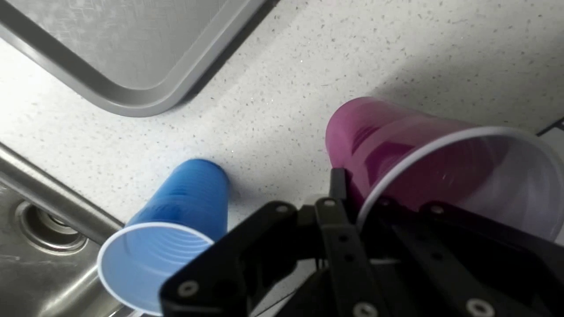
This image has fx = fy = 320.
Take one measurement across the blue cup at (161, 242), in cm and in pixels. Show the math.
Real size ≈ 13.3 cm
Opposite edges: (117, 299), (220, 167)
Size in the image = √((220 − 117)² + (299 − 167)²) = 167 px
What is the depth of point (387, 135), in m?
0.14
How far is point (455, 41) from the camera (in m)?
0.26
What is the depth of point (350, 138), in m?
0.18
